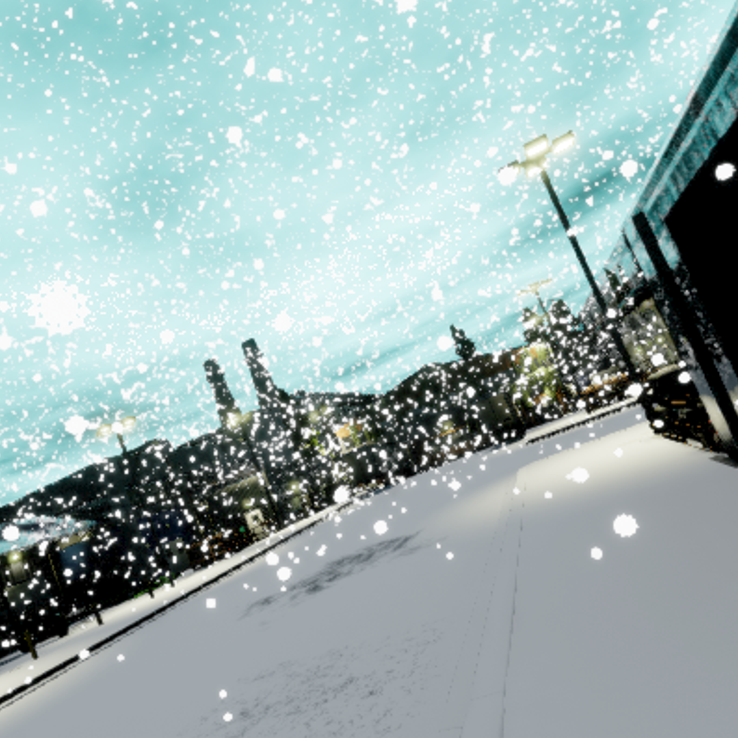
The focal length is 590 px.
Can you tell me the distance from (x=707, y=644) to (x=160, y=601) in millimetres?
26134

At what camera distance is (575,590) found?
294 inches

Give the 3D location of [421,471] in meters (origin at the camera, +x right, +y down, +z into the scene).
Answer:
(4.91, 10.47, 59.19)

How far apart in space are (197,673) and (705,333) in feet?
37.6

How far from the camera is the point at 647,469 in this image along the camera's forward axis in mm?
13894

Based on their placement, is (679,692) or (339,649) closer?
(679,692)

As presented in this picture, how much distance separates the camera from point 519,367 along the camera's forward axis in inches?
2493

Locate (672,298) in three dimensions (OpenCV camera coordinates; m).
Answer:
(5.41, -1.19, 11.55)

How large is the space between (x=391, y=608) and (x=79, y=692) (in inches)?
354

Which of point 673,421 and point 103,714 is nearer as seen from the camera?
point 103,714

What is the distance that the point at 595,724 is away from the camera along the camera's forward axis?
433 cm

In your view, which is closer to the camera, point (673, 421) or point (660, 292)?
point (660, 292)

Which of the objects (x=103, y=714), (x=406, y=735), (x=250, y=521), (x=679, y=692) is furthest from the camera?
(x=250, y=521)

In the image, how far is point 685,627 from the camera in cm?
541

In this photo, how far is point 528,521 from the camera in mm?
12944

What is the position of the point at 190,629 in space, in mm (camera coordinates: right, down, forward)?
(-5459, 7955, 16954)

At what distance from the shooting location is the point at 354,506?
150 feet

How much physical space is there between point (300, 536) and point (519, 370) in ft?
114

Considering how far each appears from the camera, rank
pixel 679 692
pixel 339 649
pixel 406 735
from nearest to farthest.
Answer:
pixel 679 692, pixel 406 735, pixel 339 649

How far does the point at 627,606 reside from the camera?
636cm

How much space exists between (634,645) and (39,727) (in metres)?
12.4

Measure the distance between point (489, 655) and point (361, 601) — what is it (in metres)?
6.64

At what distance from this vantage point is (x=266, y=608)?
1563cm
